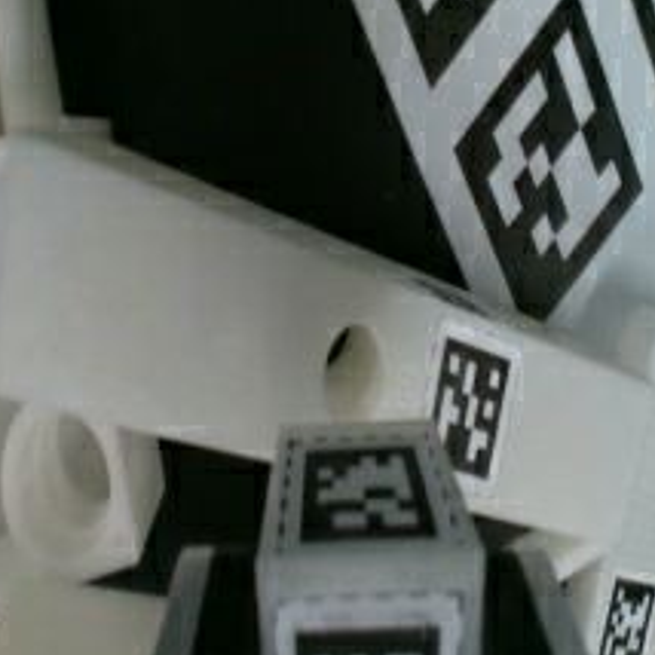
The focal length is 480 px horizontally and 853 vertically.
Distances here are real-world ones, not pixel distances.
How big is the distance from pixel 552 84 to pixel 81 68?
0.15 m

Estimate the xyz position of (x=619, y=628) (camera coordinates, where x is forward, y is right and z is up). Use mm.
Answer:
(166, 100, -58)

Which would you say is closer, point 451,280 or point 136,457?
point 136,457

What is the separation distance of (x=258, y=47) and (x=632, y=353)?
0.14 meters

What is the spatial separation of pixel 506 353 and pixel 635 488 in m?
0.06

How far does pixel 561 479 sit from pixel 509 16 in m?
0.08

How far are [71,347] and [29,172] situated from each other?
24mm

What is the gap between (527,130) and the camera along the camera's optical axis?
0.16 metres

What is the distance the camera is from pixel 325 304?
12.2 cm

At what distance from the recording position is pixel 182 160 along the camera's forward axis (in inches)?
6.09

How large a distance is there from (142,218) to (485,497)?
10.0 centimetres

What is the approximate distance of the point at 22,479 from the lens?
0.14m

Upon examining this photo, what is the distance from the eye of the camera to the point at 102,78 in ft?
0.49

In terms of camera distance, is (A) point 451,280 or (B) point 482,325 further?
(A) point 451,280

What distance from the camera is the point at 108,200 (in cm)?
11.2

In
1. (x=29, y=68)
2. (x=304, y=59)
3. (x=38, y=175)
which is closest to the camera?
(x=38, y=175)

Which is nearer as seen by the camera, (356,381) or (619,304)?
(356,381)

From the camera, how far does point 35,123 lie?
0.436ft

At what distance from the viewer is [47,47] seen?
0.14m

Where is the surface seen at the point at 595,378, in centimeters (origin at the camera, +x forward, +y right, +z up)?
(13.9, 7.7, -0.8)

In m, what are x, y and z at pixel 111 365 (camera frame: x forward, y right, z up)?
(0.118, -0.052, -0.005)

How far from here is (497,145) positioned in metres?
0.16

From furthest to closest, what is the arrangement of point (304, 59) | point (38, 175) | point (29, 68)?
point (304, 59) → point (29, 68) → point (38, 175)
